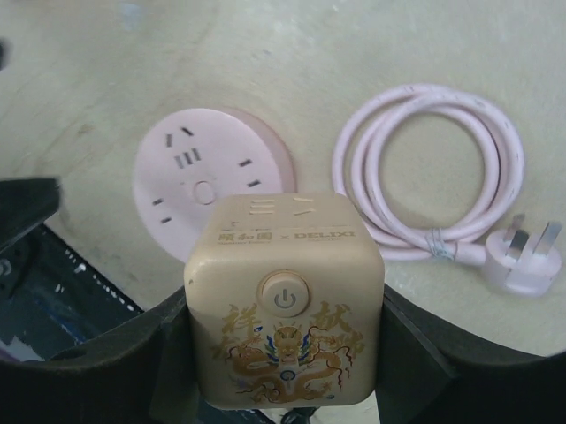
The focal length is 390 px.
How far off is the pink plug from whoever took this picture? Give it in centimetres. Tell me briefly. 18.9 cm, roughly.
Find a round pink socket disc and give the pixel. (207, 181)
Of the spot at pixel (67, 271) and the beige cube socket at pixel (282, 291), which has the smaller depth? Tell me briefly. That would be the beige cube socket at pixel (282, 291).
